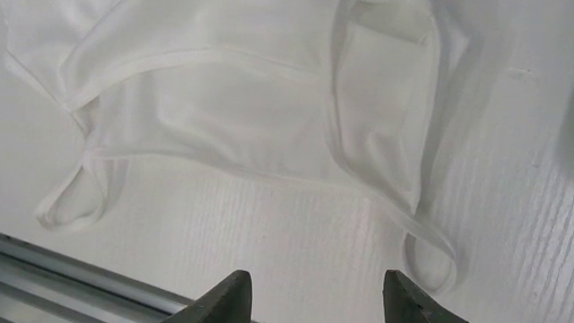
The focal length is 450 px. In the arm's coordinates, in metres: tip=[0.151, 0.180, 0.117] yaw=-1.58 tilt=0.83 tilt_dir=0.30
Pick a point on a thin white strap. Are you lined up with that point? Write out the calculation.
Thin white strap: pixel (420, 230)
Where the gripper would land if lowered vertically: (379, 236)
Gap right in the picture: about 0.023 m
Gap up in the picture: about 0.005 m
Picture right, in the arm's axes = (cos(yaw), sin(yaw)) = (cos(-1.58), sin(-1.58)) = (-0.009, -1.000)
Picture up, in the arm's axes = (-sin(yaw), cos(yaw)) = (1.000, -0.009)
Move = gap right * picture right + gap up * picture up = 0.023 * (-0.009, -1.000) + 0.005 * (1.000, -0.009) = (0.005, -0.023) m
New position = tip + move = (0.151, 0.180) + (0.005, -0.023) = (0.156, 0.157) m
Distance to move = sqrt(0.005^2 + (-0.023)^2) = 0.024 m
Lined up (within 0.02 m)? 0.024 >= 0.02, so no
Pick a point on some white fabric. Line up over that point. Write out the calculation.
White fabric: pixel (268, 60)
Where the gripper would land if lowered vertically: (379, 236)
Gap right in the picture: about -0.063 m
Gap up in the picture: about 0.098 m
Picture right, in the arm's axes = (cos(yaw), sin(yaw)) = (cos(-1.58), sin(-1.58)) = (-0.009, -1.000)
Picture up, in the arm's axes = (-sin(yaw), cos(yaw)) = (1.000, -0.009)
Move = gap right * picture right + gap up * picture up = -0.063 * (-0.009, -1.000) + 0.098 * (1.000, -0.009) = (0.099, 0.062) m
New position = tip + move = (0.151, 0.180) + (0.099, 0.062) = (0.250, 0.242) m
Distance to move = sqrt(0.099^2 + 0.062^2) = 0.117 m
Lined up already (within 0.02 m)? 0.117 >= 0.02, so no
